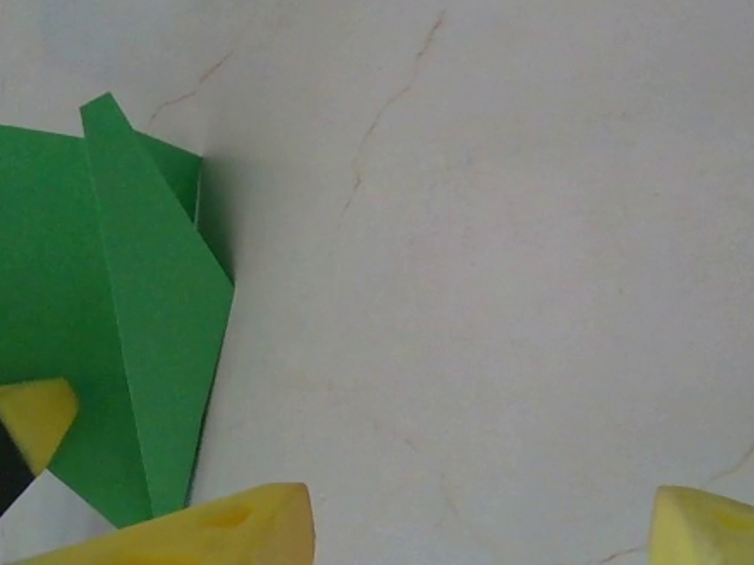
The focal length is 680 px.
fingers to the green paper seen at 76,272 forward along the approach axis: 18.2 centimetres
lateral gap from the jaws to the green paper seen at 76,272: Left by 17.0 centimetres
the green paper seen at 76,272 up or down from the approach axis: Down
